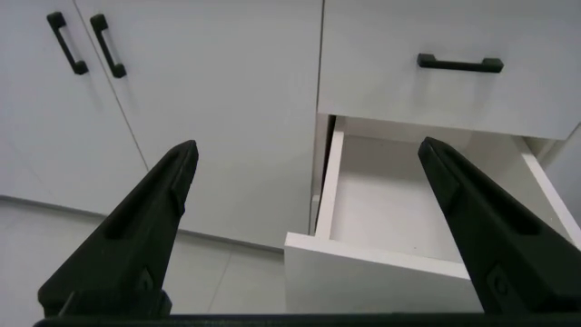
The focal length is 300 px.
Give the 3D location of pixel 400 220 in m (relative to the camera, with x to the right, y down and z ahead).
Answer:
(0.210, 0.096, 0.555)

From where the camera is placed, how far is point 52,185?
0.807 meters

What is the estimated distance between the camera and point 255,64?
1.527 feet

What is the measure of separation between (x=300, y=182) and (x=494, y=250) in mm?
522

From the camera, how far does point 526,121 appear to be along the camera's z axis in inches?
17.20

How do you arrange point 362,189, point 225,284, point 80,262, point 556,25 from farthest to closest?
point 225,284 > point 362,189 > point 556,25 > point 80,262

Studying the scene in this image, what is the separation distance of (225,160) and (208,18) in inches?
10.54

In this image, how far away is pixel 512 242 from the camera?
0.260 ft

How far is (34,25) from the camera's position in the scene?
503 mm

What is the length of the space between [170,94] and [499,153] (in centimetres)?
60.2

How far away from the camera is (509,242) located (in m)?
0.080

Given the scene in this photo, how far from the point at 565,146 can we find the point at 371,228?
1.043 feet

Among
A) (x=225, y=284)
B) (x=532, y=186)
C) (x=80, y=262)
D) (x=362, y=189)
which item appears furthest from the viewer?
(x=225, y=284)

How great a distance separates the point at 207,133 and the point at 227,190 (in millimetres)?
150

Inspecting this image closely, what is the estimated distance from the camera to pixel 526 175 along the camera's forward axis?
46.4cm

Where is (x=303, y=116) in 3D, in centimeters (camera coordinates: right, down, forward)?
(2.7, -8.8, 50.8)

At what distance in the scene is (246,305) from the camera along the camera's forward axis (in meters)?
0.782

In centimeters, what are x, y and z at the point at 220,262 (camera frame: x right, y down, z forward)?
(-19.1, 26.8, 85.1)

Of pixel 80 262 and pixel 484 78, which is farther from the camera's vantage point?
pixel 484 78

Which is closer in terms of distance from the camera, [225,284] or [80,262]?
[80,262]

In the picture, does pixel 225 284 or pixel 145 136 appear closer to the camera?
pixel 145 136

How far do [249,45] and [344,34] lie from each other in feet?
0.461

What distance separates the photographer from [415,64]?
0.416 m
